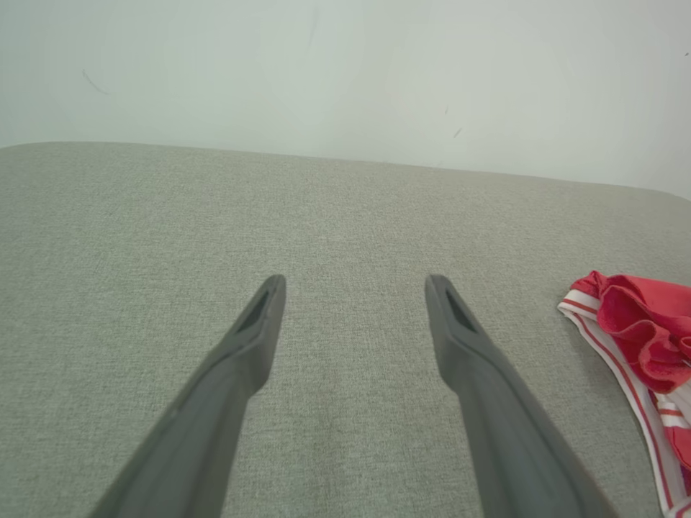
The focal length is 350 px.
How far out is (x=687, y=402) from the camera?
20.1cm

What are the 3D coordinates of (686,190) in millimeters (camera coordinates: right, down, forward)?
(753, -151, 731)

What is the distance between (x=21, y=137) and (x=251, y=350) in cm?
66.6

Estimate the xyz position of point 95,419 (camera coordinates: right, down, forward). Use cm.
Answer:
(-12.3, 7.9, 17.2)

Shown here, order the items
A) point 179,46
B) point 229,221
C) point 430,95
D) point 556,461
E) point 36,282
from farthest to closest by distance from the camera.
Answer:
point 430,95
point 179,46
point 229,221
point 36,282
point 556,461

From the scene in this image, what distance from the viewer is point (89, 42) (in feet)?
1.461

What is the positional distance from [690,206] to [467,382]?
2.345 ft

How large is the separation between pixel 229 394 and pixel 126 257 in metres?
0.219

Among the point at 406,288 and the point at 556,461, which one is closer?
the point at 556,461

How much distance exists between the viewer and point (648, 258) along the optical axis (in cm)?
34.6

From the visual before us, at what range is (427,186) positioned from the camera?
1.285 feet

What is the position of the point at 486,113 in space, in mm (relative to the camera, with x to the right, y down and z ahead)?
(235, -244, 573)

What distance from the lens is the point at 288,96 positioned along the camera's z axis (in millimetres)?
520

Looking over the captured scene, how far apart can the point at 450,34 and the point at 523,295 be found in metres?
0.418

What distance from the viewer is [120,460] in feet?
0.534

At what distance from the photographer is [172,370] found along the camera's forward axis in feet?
0.635

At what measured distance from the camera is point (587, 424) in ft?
0.681

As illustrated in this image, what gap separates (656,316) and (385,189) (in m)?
0.245

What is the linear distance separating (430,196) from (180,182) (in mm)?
248

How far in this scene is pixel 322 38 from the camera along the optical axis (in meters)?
0.476

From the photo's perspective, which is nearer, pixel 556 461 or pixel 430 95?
pixel 556 461

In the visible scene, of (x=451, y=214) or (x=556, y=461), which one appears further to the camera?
(x=451, y=214)

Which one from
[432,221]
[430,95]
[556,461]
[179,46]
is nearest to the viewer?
[556,461]
